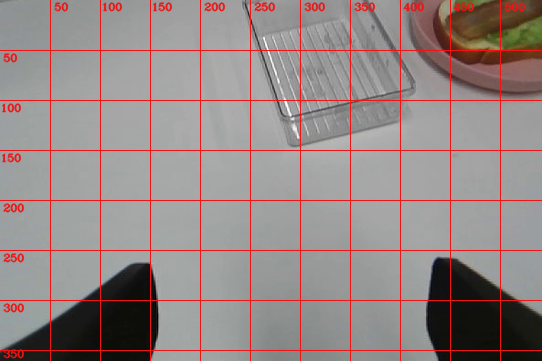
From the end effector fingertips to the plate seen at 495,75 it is 42.2 cm.
